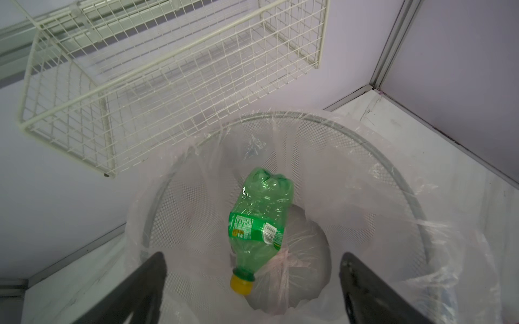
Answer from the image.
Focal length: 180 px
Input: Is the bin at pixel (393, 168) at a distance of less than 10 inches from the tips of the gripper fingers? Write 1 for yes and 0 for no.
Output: 1
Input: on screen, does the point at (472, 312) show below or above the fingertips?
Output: below
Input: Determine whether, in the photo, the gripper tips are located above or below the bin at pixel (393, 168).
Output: below
